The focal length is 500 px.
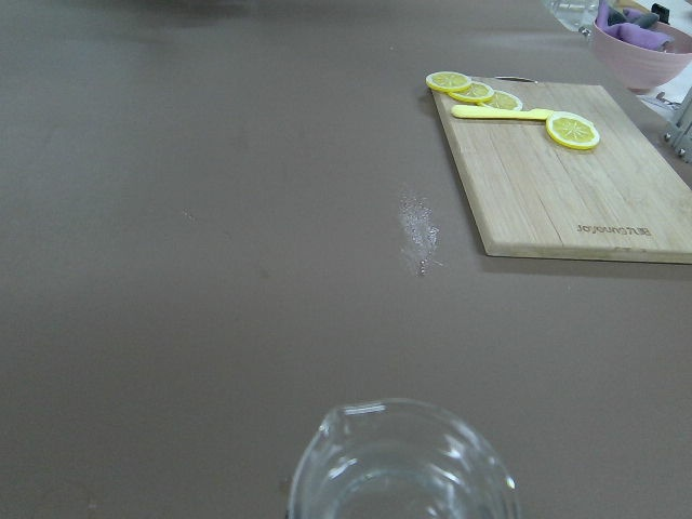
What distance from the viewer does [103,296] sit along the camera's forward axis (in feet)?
1.20

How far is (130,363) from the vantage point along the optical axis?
1.079 feet

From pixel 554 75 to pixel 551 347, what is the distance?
1.698ft

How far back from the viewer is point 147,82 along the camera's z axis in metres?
0.60

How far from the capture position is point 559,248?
17.08 inches

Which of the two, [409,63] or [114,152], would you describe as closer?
[114,152]

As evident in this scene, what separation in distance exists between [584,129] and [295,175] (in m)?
0.34

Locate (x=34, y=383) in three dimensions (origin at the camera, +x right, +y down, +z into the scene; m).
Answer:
(-0.196, 0.079, 0.312)

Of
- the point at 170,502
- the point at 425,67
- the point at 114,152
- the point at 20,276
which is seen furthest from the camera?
the point at 425,67

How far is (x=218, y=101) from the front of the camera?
0.59 meters

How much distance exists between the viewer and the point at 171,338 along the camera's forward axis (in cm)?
34.6

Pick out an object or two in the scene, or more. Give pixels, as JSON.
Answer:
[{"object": "glass", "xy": [400, 460]}]

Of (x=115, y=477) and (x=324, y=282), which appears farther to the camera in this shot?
(x=324, y=282)

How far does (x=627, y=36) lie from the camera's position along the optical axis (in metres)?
0.92

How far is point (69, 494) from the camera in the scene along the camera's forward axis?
269 millimetres

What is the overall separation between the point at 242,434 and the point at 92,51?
572 millimetres

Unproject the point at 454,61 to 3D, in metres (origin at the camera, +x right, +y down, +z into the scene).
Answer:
(0.158, -0.290, 0.737)

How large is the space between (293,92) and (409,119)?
0.15m
